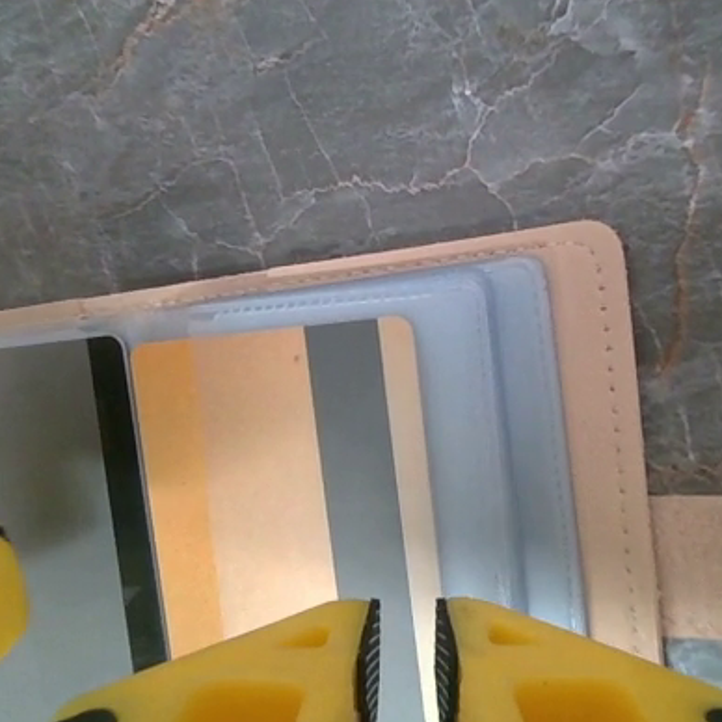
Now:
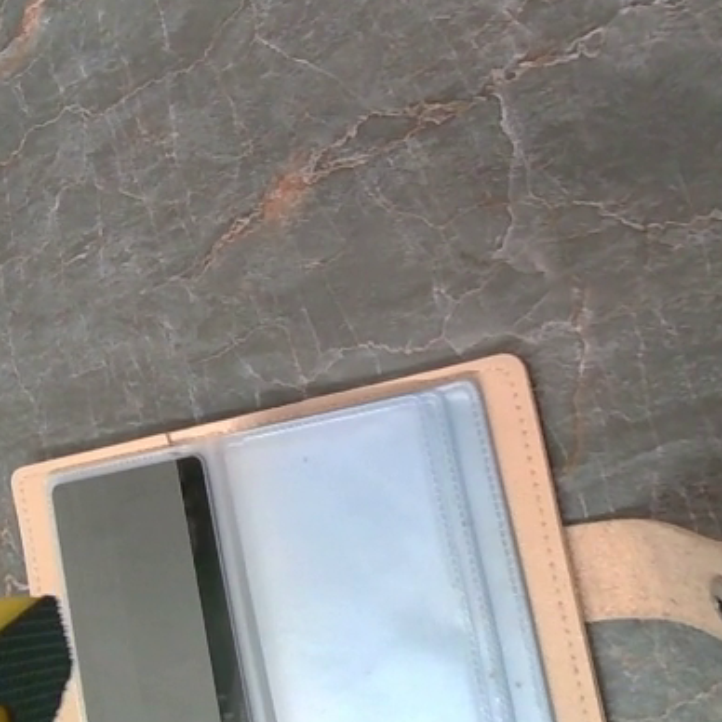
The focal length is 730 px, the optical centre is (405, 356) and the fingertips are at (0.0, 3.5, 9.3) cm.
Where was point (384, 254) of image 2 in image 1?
[376, 37]
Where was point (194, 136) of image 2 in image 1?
out of view
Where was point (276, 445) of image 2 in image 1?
[229, 339]
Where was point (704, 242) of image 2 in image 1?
out of view
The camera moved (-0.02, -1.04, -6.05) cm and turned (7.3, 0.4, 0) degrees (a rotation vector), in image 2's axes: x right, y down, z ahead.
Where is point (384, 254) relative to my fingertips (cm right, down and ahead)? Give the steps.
Match in image 1: (376, 37)
Lens distortion: small
Corrected for the turn = (376, 37) rotated by (-7.3, -0.4, 0) degrees = (372, 142)
Parallax in y = 142 - 254 = -112 px
Pixels from centre = 142 - 356 = -214 px
Depth = (focal length * move down - pixels from centre * move ahead) / parallax = (730 * (-1.04) - (-214) * (-6.05)) / (-112) = (-759.2 - 1294.7) / (-112) = -2053.9 / (-112) = 18.3 cm
Right of the camera = (x - centre x) * depth / focal length = (384 - 405) * 18.3 / 730 = -0.5 cm
Down from the camera = (y - centre y) * depth / focal length = (254 - 356) * 18.3 / 730 = -2.6 cm
From the fingertips = (right, down, depth) - fingertips = (-0.5, -2.6, 18.3) - (0.0, 3.5, 9.3) = (-0.5, -6.1, 9.0) cm
Would the fingertips close on that exact spot? no
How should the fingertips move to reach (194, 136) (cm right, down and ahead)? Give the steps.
Match in image 1: out of view, so can't triangulate
Depth ~ 20.5 cm
Right of the camera = (x - centre x) * depth / focal length = (194 - 405) * 20.5 / 730 = -5.9 cm
Down from the camera = (y - centre y) * depth / focal length = (136 - 356) * 20.5 / 730 = -6.2 cm
From the fingertips = (right, down, depth) - fingertips = (-5.9, -6.2, 20.5) - (0.0, 3.5, 9.3) = (-5.9, -9.7, 11.2) cm
Would the fingertips close on that exact spot? no
